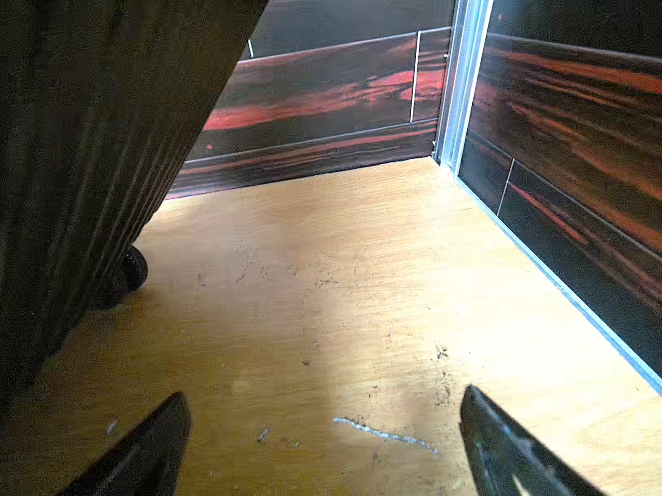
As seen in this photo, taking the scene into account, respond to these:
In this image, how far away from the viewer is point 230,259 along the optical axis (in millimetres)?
308

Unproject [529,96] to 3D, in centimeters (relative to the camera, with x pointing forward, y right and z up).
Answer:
(32.2, 21.8, 15.7)

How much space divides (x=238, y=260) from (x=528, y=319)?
0.900ft

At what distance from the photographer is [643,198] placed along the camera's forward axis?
0.759ft

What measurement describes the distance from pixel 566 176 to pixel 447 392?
24.4 centimetres

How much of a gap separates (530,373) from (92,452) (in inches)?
11.80

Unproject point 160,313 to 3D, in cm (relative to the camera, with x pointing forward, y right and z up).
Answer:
(25.7, -16.4, -5.8)

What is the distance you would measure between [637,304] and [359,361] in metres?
0.24

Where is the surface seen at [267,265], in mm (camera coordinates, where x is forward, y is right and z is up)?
(298, -69, -18)

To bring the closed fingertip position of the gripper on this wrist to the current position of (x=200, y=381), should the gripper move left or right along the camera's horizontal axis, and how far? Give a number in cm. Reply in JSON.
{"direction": "left", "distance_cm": 9.4}

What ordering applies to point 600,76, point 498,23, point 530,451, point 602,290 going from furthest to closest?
point 498,23 > point 602,290 > point 600,76 > point 530,451

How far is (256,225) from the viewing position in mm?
353

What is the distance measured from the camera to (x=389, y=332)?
229 mm

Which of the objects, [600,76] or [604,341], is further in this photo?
[600,76]

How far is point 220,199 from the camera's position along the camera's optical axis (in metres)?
0.41

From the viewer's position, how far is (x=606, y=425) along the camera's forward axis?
176 millimetres

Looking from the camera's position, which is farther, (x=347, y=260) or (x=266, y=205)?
(x=266, y=205)

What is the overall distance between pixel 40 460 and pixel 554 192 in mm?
486

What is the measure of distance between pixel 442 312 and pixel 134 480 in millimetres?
226

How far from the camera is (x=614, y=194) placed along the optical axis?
251 millimetres

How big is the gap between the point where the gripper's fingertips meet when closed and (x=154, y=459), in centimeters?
4.8

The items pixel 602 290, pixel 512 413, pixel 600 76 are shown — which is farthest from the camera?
pixel 602 290

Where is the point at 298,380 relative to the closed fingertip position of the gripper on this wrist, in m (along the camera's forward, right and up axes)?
(0.109, -0.019, -0.041)

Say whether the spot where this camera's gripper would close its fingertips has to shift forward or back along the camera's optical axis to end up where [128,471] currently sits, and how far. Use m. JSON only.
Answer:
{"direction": "back", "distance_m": 0.032}

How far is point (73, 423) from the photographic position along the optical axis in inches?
7.40

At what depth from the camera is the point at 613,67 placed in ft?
0.78

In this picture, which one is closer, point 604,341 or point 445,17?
point 604,341
